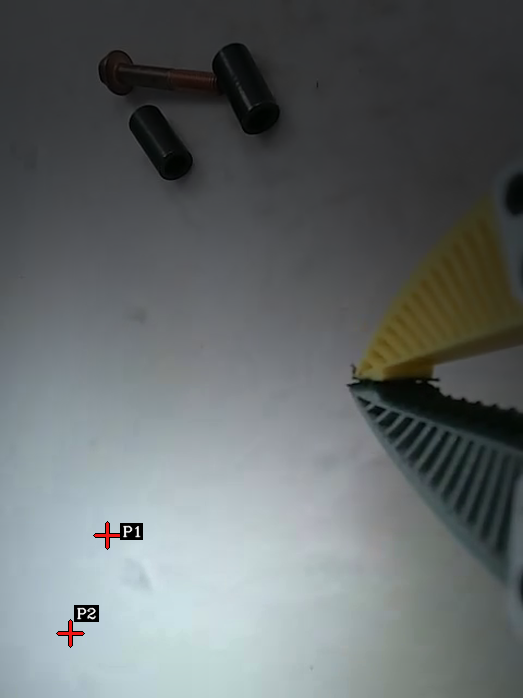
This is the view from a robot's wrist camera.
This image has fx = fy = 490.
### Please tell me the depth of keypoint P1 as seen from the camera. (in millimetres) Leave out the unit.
279

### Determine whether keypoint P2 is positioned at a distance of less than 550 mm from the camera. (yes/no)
yes

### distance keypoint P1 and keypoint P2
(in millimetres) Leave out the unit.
77

